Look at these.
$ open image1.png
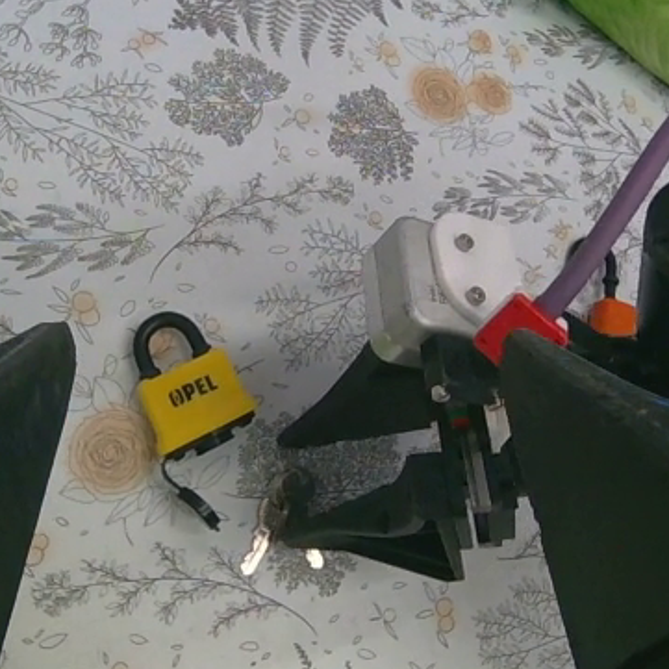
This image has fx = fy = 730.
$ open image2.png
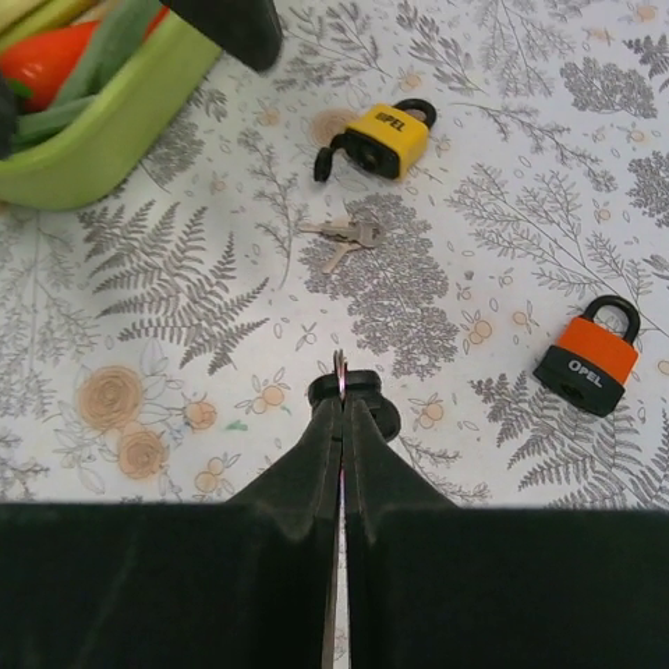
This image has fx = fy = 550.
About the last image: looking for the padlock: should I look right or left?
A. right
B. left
A.
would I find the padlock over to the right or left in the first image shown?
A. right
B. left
B.
